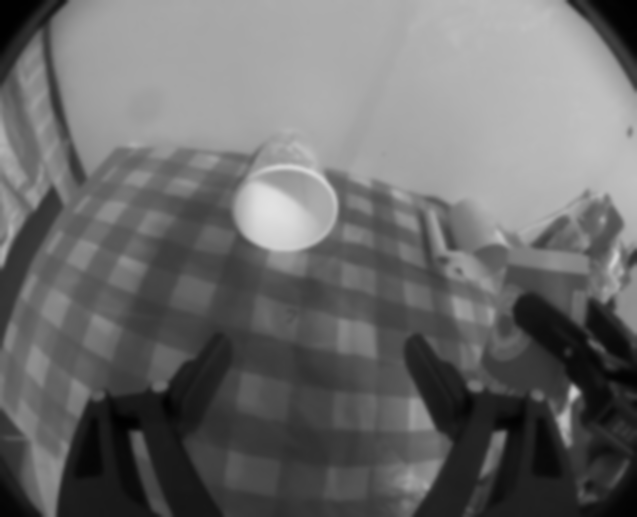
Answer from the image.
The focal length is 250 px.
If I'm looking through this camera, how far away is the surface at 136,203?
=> Approximately 21.0 centimeters
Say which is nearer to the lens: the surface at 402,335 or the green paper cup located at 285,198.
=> The surface at 402,335
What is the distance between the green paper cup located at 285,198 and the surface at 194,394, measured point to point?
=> Approximately 21.5 centimeters
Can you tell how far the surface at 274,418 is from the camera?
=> Approximately 14.6 centimeters
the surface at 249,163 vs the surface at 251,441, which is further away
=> The surface at 249,163
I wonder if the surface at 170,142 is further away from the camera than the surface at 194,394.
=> Yes
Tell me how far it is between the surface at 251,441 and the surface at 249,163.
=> Approximately 30.6 centimeters
